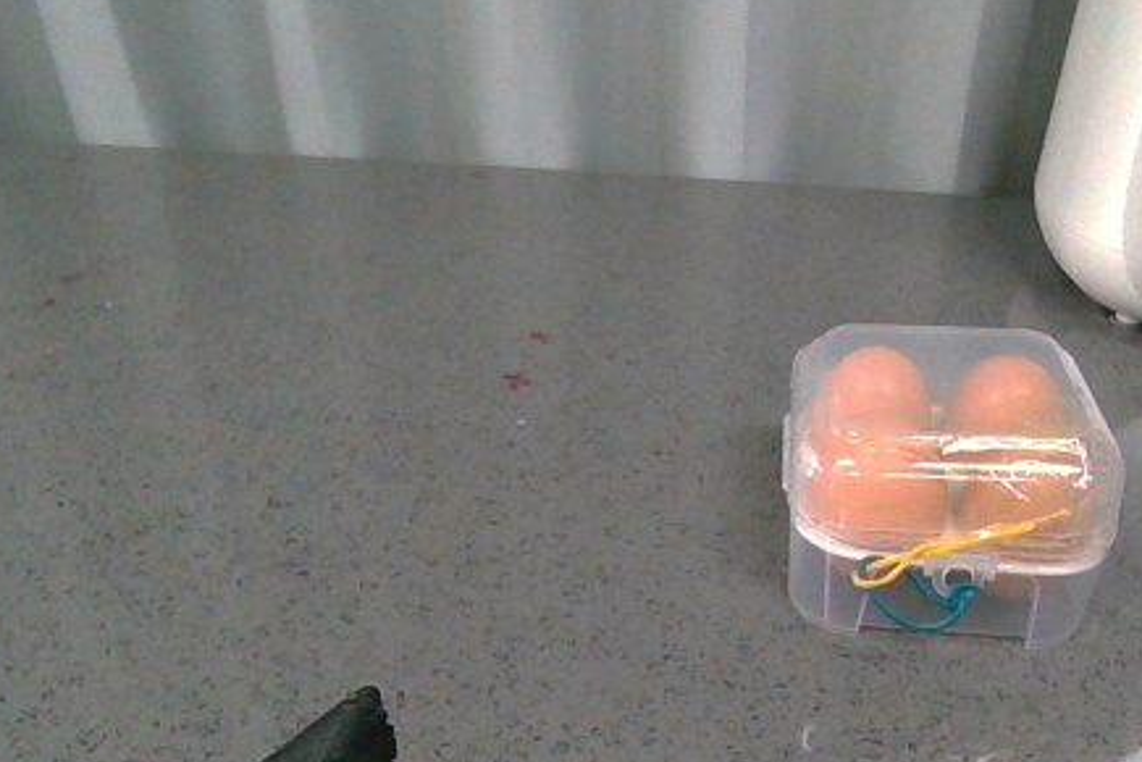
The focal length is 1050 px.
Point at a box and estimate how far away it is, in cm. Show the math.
Position in the image: (951, 476)
Edge pixels: (784, 468), (1119, 494)
Size in pixels = sqrt((1119 - 784)**2 + (494 - 468)**2) = 336 px
True size ~ 9.8 cm
Distance from the camera = focal length * true size / size in pixels = 1050 * 9.8 / 336 = 30.6 cm
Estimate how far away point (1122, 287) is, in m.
0.520
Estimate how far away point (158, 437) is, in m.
0.408
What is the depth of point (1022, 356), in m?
0.351
